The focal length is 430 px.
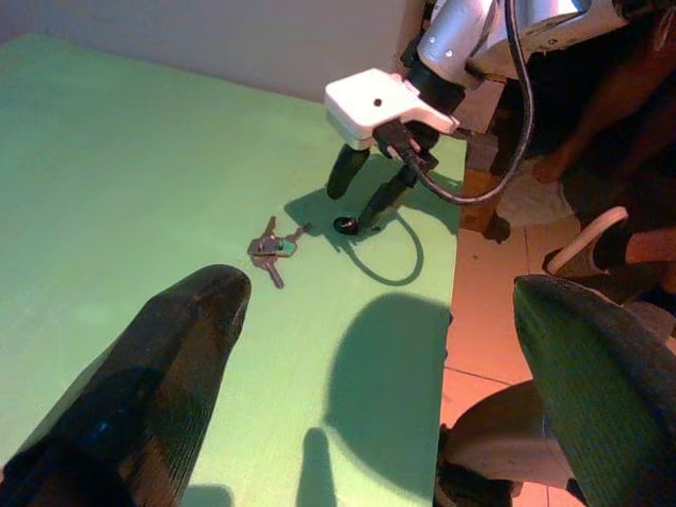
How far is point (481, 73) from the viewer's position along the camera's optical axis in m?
0.289

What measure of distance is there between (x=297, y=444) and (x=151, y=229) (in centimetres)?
20.8

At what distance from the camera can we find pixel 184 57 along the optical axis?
525mm

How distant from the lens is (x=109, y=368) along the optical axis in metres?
0.061

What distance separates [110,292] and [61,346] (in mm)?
48

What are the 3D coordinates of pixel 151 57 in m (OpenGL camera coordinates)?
(-0.238, 0.247, -0.532)

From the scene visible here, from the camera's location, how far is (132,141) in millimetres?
422

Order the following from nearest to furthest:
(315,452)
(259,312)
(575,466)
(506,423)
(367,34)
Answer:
1. (575,466)
2. (315,452)
3. (259,312)
4. (506,423)
5. (367,34)

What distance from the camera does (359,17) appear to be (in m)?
0.452

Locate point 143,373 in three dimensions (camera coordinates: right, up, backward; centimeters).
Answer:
(-2.8, -1.7, -6.1)

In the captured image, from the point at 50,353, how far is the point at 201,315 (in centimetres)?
25.7

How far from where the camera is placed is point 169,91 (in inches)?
19.29

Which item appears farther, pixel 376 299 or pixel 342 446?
pixel 376 299

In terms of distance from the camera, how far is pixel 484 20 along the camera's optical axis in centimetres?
26.3

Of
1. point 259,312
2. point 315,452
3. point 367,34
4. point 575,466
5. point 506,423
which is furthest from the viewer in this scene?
point 367,34

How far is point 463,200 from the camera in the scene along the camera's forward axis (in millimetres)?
273

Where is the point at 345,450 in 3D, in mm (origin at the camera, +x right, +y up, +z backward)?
(2, -118, -259)

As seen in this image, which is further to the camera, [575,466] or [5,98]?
[5,98]

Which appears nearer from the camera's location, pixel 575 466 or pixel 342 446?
pixel 575 466

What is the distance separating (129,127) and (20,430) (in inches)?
11.98

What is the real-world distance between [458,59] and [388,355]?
206mm

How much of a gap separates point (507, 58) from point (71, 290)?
0.332m

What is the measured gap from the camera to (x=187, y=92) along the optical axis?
1.619 feet
